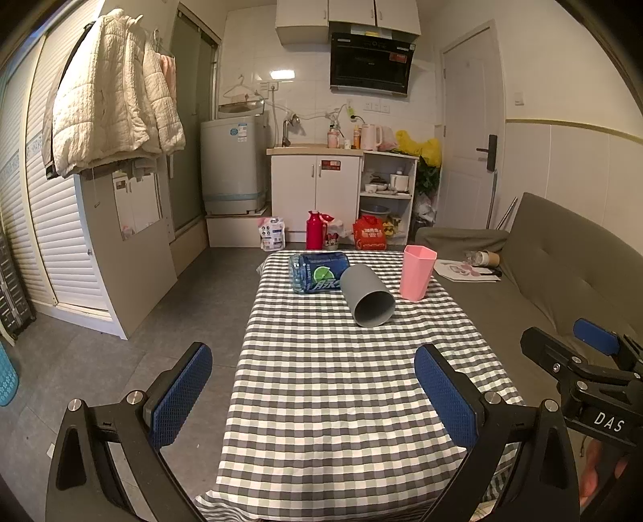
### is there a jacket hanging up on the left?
Yes, a white quilted jacket is hanging there.

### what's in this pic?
A small room with a cloth-covered table holding a few containers, a sofa on the right, a kitchen area at the back, and black gripper jaws with blue pads in the foreground.

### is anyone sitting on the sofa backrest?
No, nobody's there.

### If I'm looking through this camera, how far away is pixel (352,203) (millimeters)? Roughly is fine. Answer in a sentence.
The z-distance from the camera to pixel (352,203) is 1933 mm.

